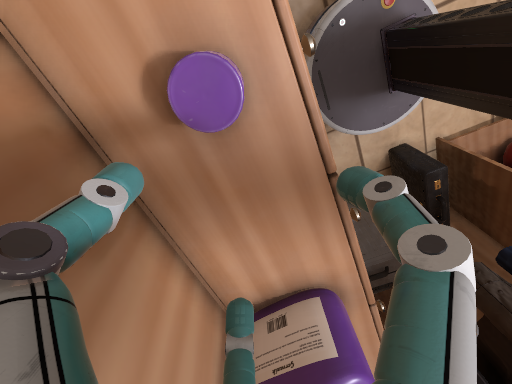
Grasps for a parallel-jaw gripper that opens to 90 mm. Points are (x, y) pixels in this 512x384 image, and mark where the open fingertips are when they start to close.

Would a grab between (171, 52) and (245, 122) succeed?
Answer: Yes

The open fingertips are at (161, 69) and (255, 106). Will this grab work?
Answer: Yes

